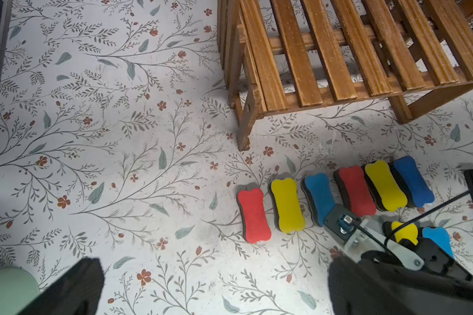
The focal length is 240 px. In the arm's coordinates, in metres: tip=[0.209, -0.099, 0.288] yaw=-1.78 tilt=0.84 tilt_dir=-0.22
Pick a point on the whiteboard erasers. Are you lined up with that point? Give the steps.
Whiteboard erasers: at (287, 205)
Where the gripper would land if lowered straight down: (209, 243)
Gap right in the image ≈ 0.114 m
Gap up in the image ≈ 0.048 m
Image right, in the arm's axes = (cos(yaw), sin(yaw)) = (cos(-1.78), sin(-1.78)) = (-0.208, -0.978)
Image up, in the arm's axes = (-sin(yaw), cos(yaw)) = (0.978, -0.208)
Move = gap right × image right + gap up × image up = 0.114 × (-0.208, -0.978) + 0.048 × (0.978, -0.208) = (0.023, -0.121) m
Target = tip + move = (0.209, -0.099) + (0.023, -0.121) = (0.232, -0.220) m
Length of the move = √(0.023² + (-0.121)²) = 0.123 m
Lined up (within 0.02 m)? 0.123 ≥ 0.02, so no
